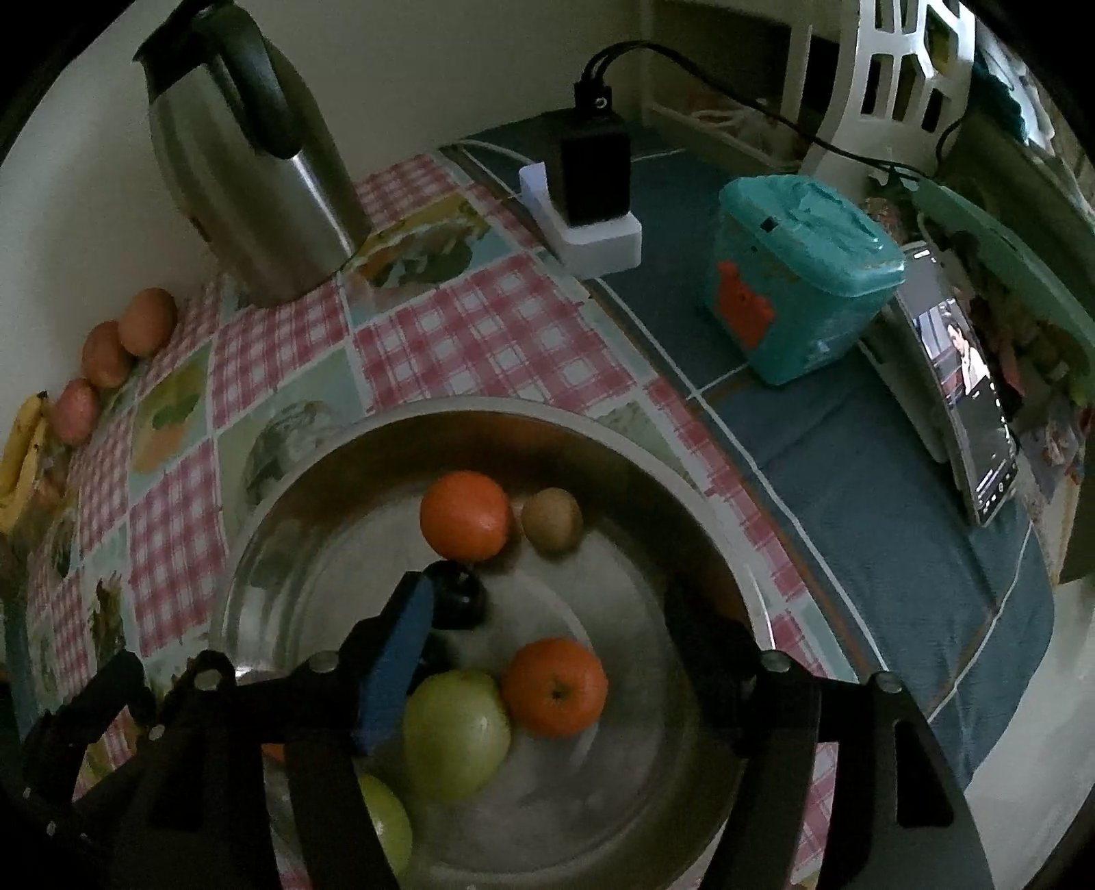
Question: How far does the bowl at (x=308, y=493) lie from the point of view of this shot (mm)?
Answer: 170 millimeters

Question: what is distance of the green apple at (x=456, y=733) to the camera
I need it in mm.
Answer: 118 millimeters

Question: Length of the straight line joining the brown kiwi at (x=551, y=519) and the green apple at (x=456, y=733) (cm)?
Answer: 8.8 centimeters

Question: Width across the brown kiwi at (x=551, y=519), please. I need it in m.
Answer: 0.025 meters

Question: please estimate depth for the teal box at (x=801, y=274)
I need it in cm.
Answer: 13.1 centimeters

